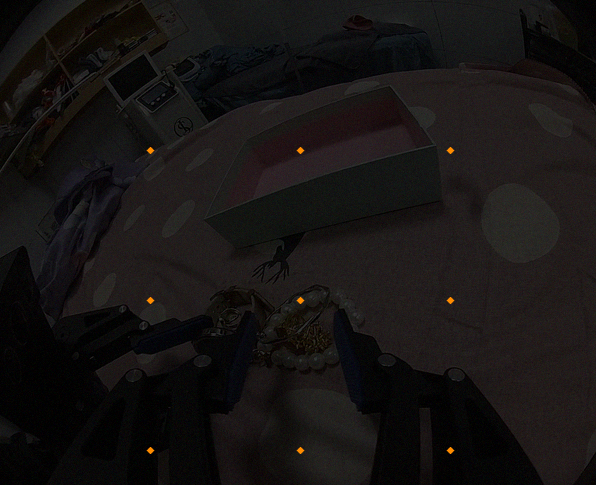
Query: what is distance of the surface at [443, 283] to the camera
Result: About 12.1 centimeters.
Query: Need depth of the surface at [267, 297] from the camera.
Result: Somewhere near 17.9 centimeters.
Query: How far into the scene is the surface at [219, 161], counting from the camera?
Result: Its depth is about 39.4 centimeters.
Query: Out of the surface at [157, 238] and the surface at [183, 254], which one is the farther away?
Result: The farther one is the surface at [157, 238].
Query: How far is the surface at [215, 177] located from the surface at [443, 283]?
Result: Roughly 34.6 centimeters.
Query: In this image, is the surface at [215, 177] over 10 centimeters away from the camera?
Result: yes
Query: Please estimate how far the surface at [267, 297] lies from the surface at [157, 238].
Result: 24.3 centimeters or so.
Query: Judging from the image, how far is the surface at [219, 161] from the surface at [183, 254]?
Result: They're about 20.8 centimeters apart.
